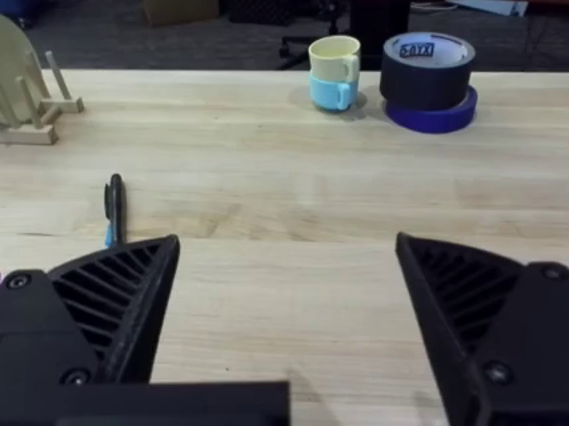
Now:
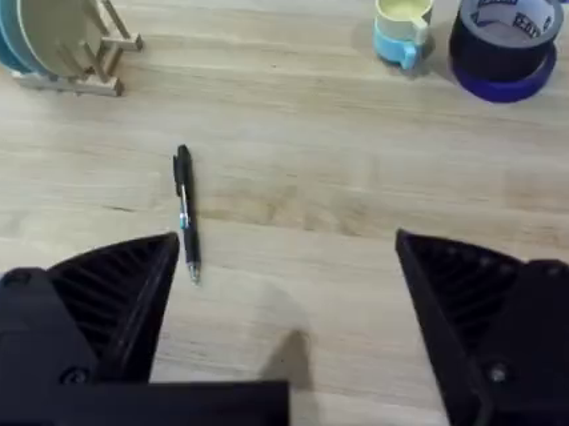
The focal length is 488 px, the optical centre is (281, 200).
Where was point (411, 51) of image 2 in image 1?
[345, 87]
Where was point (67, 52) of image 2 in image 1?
[4, 101]
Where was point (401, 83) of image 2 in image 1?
[340, 124]
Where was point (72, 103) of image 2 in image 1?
[0, 152]
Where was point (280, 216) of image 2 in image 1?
[223, 229]
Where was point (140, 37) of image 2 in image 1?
[81, 101]
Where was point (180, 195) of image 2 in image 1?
[110, 217]
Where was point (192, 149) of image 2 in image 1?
[127, 180]
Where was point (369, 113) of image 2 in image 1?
[312, 146]
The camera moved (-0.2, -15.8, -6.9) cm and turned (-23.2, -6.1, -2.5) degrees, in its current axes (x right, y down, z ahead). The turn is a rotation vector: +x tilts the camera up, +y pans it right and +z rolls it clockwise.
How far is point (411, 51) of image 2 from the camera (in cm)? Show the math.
Same point in image 1: (345, 87)
Lens distortion: small
Without the rotation = (345, 87) rotated by (23.2, 6.1, 2.5) degrees = (430, -159)
Disparity in y = -159 - 51 = -210 px
Pixels from centre = -159 - 200 = -359 px
Depth = (focal length × move down - pixels from centre × move ahead) / disparity = (488 × (-15.8) - (-359) × (-6.9)) / (-210) = (-7710.4 - 2477.1) / (-210) = -10187.5 / (-210) = 48.5 cm
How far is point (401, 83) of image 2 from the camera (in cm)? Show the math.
Same point in image 1: (340, 124)
Lens distortion: small
Without the rotation = (340, 124) rotated by (23.2, 6.1, 2.5) degrees = (418, -105)
Disparity in y = -105 - 83 = -188 px
Pixels from centre = -105 - 200 = -305 px
Depth = (focal length × move down - pixels from centre × move ahead) / disparity = (488 × (-15.8) - (-305) × (-6.9)) / (-188) = (-7710.4 - 2104.5) / (-188) = -9814.9 / (-188) = 52.2 cm
